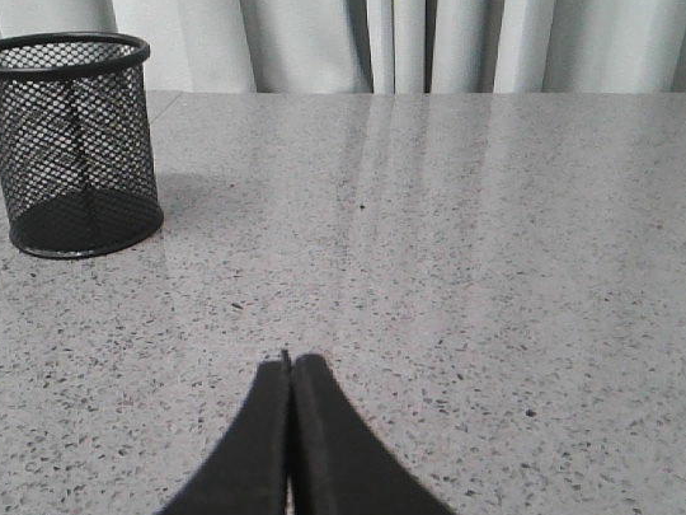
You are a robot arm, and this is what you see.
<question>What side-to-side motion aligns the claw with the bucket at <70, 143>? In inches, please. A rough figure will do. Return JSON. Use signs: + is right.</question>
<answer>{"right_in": -4}</answer>
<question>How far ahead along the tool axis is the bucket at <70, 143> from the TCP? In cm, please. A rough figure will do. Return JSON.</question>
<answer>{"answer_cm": 20}</answer>
